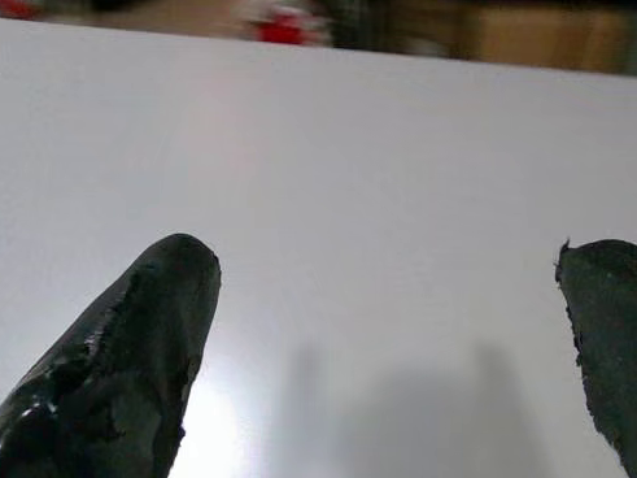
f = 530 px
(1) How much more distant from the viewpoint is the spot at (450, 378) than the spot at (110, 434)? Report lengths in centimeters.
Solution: 15.5 cm
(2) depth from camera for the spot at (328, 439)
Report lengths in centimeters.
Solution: 20.4 cm
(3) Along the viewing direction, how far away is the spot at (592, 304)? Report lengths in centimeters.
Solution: 8.6 cm
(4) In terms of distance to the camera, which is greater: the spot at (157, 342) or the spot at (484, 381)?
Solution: the spot at (484, 381)
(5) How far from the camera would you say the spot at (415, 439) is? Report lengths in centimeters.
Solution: 20.2 cm
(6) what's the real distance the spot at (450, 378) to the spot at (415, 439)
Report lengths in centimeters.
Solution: 3.2 cm
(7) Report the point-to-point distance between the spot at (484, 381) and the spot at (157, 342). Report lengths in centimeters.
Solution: 17.6 cm
